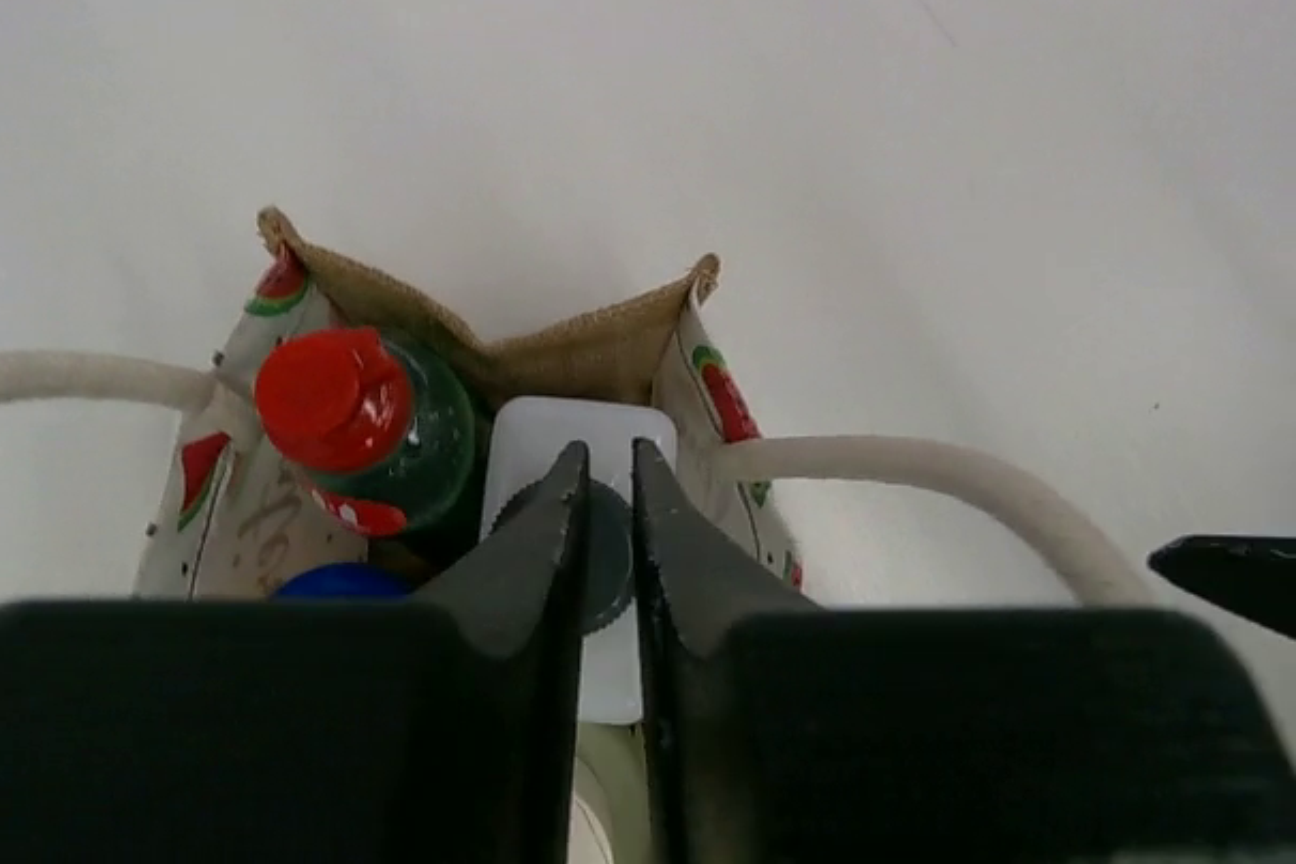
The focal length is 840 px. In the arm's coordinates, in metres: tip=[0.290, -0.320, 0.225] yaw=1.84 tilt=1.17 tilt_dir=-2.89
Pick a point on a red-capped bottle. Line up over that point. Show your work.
Red-capped bottle: at (332, 396)
Spot straight below the gripper: (604, 491)
Gap right in the image ≈ -0.052 m
Gap up in the image ≈ 0.013 m
Image right, in the arm's axes = (cos(yaw), sin(yaw)) = (cos(1.84), sin(1.84)) = (-0.266, 0.964)
Image up, in the arm's axes = (-sin(yaw), cos(yaw)) = (-0.964, -0.266)
Move = gap right * image right + gap up * image up = -0.052 * (-0.266, 0.964) + 0.013 * (-0.964, -0.266) = (0.001, -0.054) m
Target = tip + move = (0.290, -0.320) + (0.001, -0.054) = (0.291, -0.374) m
Length of the move = sqrt(0.001^2 + (-0.054)^2) = 0.054 m
Already lined up (within 0.02 m)? 0.054 >= 0.02, so no
